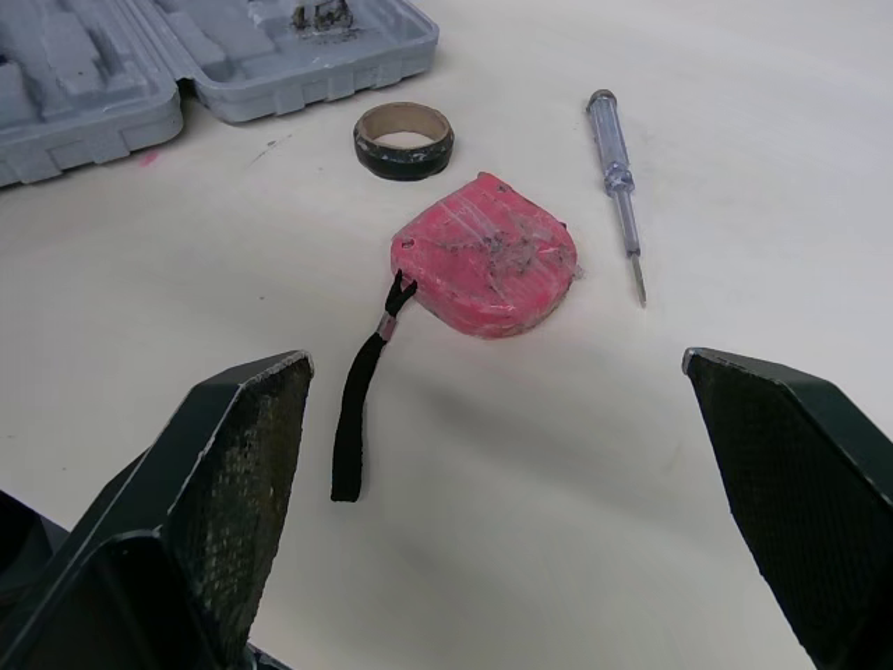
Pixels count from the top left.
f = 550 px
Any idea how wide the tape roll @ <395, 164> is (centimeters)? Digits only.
4
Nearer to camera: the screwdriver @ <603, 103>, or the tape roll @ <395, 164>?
tape roll
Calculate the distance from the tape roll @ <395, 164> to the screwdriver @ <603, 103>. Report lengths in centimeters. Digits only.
12
